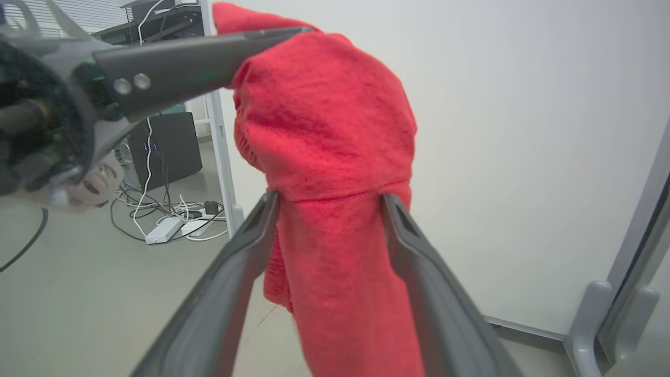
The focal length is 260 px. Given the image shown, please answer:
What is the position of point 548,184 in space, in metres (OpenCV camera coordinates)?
(0.412, -0.005, 0.477)

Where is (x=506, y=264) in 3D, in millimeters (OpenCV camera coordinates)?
(387, 173, 559)

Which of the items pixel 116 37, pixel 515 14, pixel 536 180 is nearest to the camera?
pixel 515 14

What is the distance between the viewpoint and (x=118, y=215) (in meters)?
1.338

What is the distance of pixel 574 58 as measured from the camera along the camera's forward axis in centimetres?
40.2

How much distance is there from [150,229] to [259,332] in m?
0.865

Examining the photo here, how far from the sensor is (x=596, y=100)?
407 millimetres

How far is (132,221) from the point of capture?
1.280 metres

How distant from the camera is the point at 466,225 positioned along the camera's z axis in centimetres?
56.7

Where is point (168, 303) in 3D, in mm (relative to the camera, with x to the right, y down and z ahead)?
(-505, 360, 773)

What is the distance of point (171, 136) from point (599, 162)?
6.675 feet

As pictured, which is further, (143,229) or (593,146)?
(143,229)

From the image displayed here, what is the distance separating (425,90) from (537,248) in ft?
1.320

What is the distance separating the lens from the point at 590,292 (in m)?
0.503

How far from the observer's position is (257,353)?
619 mm

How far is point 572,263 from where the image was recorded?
19.80 inches

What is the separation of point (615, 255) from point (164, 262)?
1.302m

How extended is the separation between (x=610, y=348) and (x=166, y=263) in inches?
52.18

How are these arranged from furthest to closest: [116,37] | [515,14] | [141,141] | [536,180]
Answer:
[141,141], [116,37], [536,180], [515,14]

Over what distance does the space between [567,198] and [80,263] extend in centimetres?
154.2

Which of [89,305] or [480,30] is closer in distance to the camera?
[480,30]

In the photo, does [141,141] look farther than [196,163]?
No

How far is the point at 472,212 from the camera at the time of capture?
0.553 meters
